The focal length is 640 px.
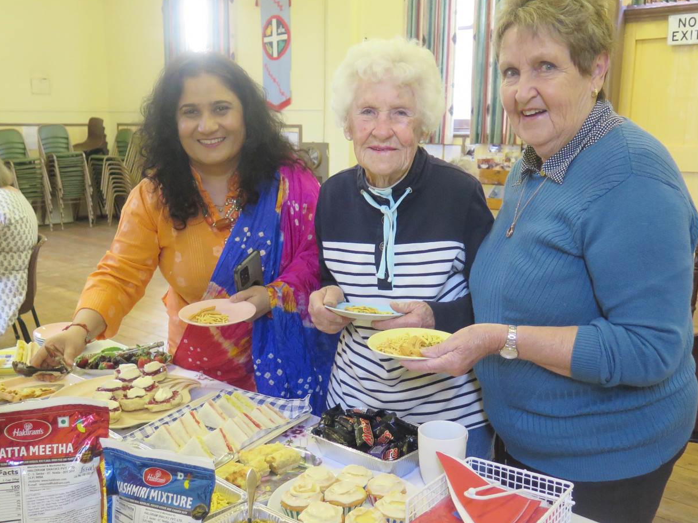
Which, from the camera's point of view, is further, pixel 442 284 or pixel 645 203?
pixel 442 284

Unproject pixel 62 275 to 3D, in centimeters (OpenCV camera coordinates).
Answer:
(-313, 15, 701)

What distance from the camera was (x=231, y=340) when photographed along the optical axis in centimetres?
209

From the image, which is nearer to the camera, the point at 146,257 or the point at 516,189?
the point at 516,189

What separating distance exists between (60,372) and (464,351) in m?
1.33

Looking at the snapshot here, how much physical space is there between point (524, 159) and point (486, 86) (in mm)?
5514

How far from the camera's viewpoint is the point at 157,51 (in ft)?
34.1

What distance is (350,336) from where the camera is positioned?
5.87 ft

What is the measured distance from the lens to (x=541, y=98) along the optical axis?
1333 mm

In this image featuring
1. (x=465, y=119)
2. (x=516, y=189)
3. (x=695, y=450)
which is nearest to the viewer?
(x=516, y=189)

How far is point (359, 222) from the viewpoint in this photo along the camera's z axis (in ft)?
5.78

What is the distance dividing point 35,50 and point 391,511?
36.8ft

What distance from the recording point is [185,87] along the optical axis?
2.06 meters

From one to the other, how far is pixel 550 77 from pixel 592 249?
37 cm

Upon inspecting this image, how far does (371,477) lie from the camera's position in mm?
1287

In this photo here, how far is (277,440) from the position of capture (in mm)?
1544

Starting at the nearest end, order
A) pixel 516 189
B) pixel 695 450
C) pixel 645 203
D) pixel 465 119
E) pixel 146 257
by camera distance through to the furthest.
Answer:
pixel 645 203 < pixel 516 189 < pixel 146 257 < pixel 695 450 < pixel 465 119

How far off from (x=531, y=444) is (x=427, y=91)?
3.05 ft

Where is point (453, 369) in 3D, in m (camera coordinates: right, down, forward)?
(0.21, 0.22, 1.30)

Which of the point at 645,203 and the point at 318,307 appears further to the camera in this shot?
the point at 318,307

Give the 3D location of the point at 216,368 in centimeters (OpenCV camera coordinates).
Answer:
(-43, 35, 209)

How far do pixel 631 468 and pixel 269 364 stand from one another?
1107mm

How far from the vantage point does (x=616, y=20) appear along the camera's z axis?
225 inches
